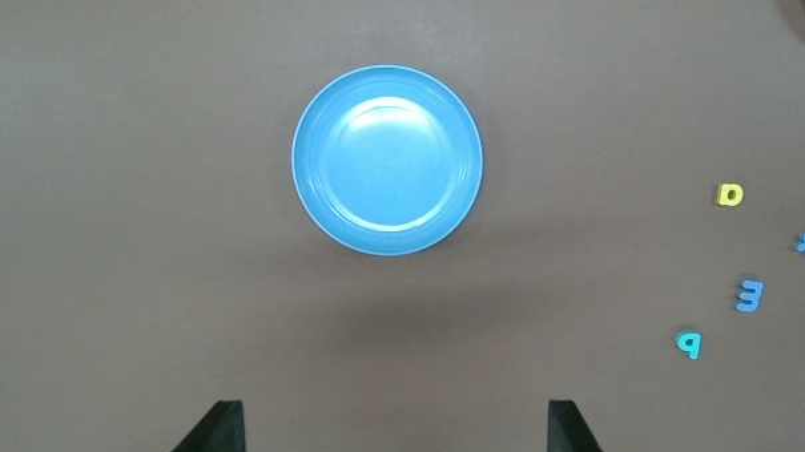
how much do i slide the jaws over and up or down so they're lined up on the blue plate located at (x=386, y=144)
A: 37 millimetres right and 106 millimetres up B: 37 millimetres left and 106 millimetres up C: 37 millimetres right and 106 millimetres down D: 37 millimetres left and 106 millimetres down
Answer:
B
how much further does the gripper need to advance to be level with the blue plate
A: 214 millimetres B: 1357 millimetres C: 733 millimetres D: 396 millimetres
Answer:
D
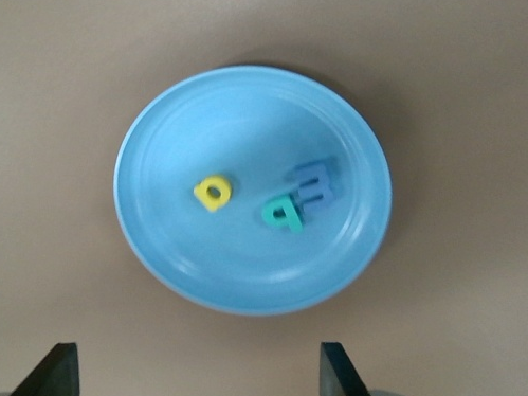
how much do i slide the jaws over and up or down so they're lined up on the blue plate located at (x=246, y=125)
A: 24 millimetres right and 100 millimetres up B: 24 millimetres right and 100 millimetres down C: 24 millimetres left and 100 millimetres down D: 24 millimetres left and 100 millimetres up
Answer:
A
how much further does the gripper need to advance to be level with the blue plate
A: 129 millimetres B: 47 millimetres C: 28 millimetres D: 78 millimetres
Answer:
A
